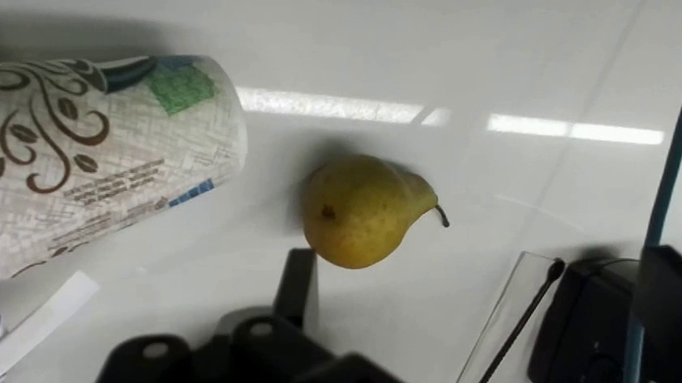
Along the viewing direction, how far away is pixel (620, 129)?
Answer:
Estimated at 528 mm.
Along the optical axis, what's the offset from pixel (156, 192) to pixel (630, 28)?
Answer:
238 mm more distance.
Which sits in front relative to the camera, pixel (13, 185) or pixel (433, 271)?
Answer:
Pixel (13, 185) sits closer.
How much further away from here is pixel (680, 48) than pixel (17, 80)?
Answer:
Pixel (680, 48) sits 318 mm further back.
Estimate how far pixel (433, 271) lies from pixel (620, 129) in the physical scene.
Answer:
It's about 226 mm.
